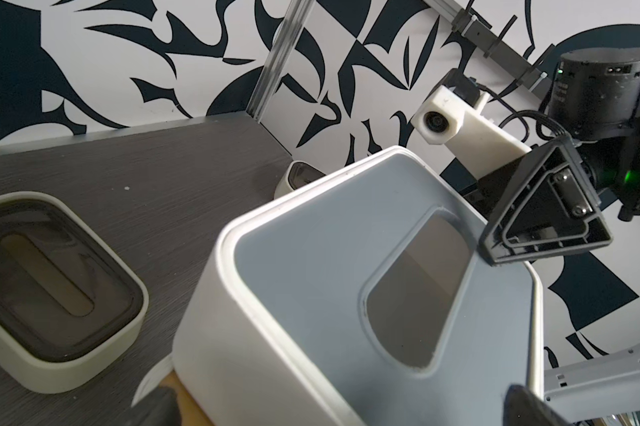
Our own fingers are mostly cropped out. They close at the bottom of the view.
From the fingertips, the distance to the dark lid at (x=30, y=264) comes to 393 mm.
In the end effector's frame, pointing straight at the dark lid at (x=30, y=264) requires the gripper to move down.
